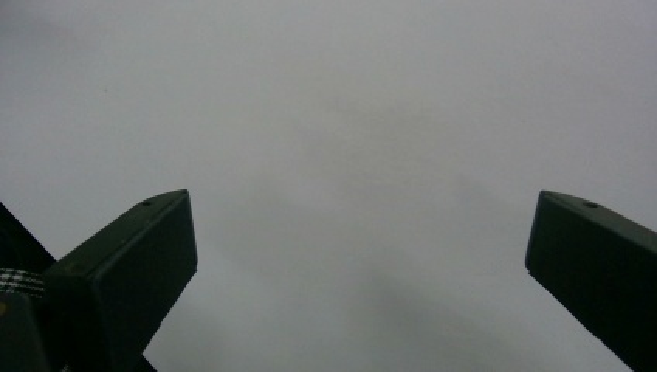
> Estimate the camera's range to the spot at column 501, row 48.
0.215m
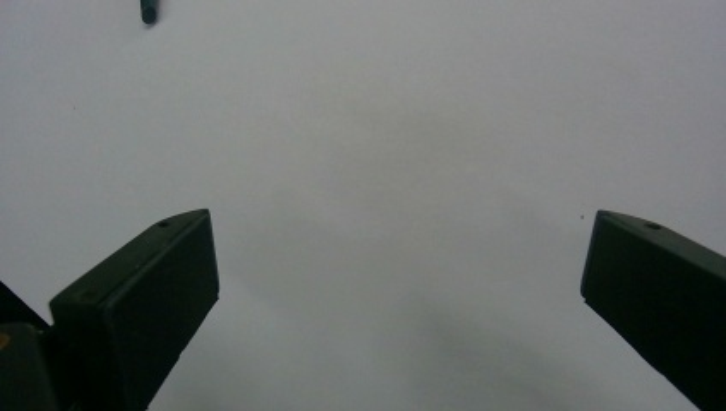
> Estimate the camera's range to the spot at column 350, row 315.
0.153m
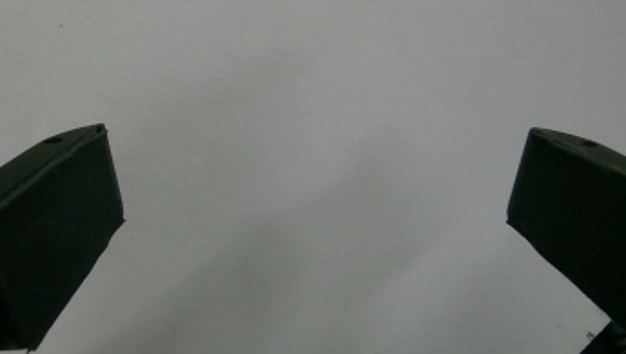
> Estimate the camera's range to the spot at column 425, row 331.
0.140m
